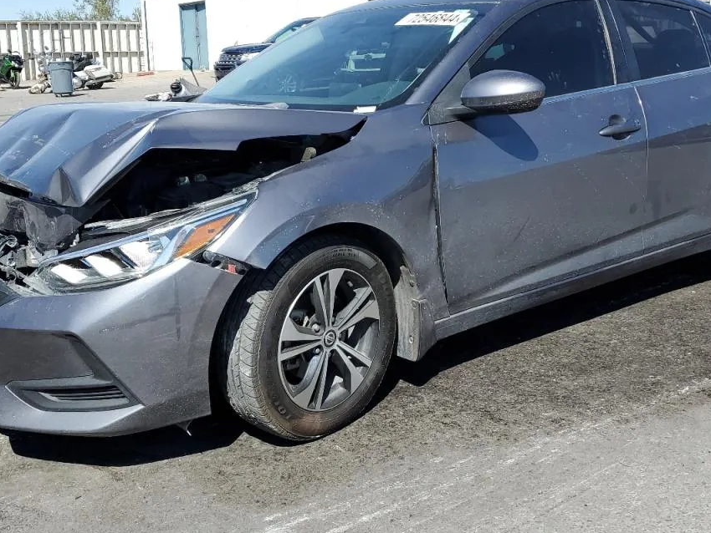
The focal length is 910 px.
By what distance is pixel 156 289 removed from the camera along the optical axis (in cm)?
290

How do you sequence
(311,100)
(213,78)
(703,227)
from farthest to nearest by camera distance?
(213,78), (703,227), (311,100)

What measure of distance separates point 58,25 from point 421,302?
3383cm

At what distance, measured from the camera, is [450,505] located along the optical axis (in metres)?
2.93

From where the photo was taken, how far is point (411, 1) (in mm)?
4391

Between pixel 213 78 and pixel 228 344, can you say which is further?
pixel 213 78

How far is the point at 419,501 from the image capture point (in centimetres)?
297

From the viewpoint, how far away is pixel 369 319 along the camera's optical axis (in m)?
3.46

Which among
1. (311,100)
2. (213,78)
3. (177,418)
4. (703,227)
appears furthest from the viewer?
(213,78)

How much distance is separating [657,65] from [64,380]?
124 inches

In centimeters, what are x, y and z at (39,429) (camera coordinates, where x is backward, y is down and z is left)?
(-299, 53, 102)

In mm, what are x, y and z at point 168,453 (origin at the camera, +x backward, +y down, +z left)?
(-3364, 680, 682)

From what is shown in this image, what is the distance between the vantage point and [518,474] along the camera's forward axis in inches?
123

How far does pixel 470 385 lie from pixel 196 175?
1448mm

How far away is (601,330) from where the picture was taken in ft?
14.9

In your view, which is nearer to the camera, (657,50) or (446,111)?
(446,111)

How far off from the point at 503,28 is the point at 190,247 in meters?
1.76

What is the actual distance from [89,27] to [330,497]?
116 feet

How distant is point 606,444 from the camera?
3.33 metres

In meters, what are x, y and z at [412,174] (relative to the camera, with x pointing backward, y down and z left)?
(-3.45, -0.35, -0.22)

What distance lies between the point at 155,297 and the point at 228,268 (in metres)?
0.25

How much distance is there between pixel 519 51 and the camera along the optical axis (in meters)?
3.93
